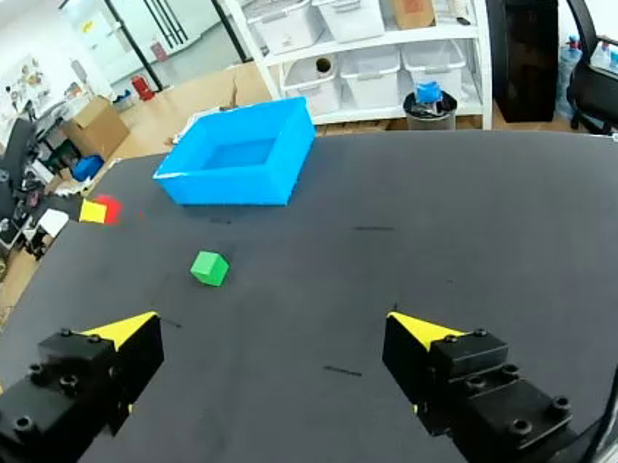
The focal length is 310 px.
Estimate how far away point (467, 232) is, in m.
0.285
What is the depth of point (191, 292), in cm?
37.5
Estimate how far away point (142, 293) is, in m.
0.403
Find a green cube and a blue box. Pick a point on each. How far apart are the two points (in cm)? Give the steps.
Green cube: pixel (210, 265), depth ~ 35.5 cm
Blue box: pixel (240, 156), depth ~ 54.1 cm
Offset in the image plane ~ 16.2 cm
Depth offset = 54.1 - 35.5 = 18.6 cm
Total distance = sqrt(offset in the image plane**2 + depth offset**2) = sqrt(16.2**2 + 18.6**2) = 24.7 cm
